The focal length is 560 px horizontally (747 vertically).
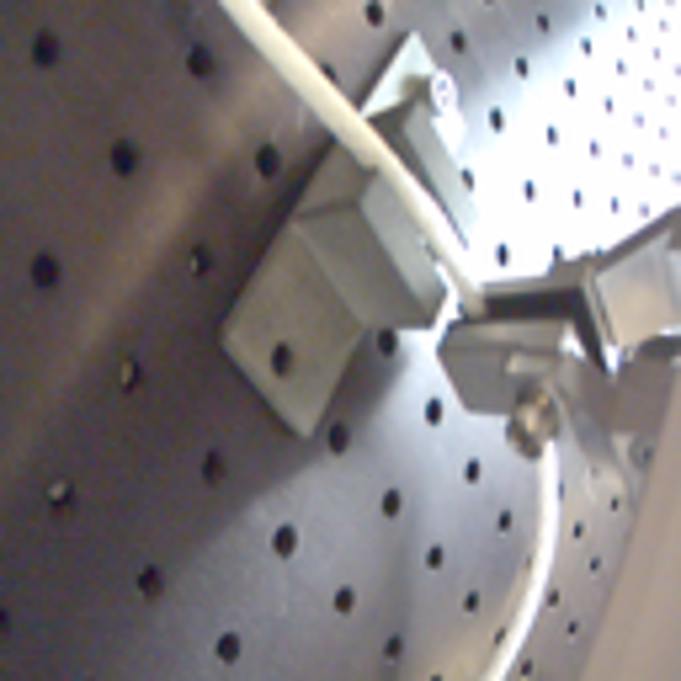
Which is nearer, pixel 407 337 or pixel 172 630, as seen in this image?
pixel 172 630

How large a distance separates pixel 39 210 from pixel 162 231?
2.7 centimetres

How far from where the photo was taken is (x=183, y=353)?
0.120 metres

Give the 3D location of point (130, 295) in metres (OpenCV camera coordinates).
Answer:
(-0.045, -0.008, 0.112)

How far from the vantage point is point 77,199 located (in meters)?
0.104

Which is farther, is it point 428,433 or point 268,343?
point 428,433

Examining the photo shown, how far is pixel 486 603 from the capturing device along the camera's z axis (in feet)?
0.612

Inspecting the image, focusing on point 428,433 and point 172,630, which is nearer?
point 172,630

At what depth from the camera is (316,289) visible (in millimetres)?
136

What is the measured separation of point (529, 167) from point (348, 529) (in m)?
0.117

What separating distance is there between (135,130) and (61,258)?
26 mm

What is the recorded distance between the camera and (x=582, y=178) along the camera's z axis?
21.7 centimetres

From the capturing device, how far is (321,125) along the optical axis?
0.139m

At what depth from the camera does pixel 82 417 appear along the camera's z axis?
10.6 centimetres

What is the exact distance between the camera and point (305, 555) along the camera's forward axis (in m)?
0.140

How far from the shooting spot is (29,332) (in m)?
0.099

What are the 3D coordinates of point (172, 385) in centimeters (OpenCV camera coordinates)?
(-3.8, 0.7, 11.8)

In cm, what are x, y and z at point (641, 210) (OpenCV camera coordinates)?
(15.5, -5.3, 26.2)

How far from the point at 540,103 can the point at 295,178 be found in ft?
0.370

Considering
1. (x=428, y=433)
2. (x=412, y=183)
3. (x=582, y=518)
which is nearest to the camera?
(x=412, y=183)

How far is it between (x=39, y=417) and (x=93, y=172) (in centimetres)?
3.9

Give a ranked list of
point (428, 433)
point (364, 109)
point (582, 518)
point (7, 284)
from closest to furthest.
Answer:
point (7, 284)
point (364, 109)
point (428, 433)
point (582, 518)

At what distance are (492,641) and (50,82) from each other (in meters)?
0.190
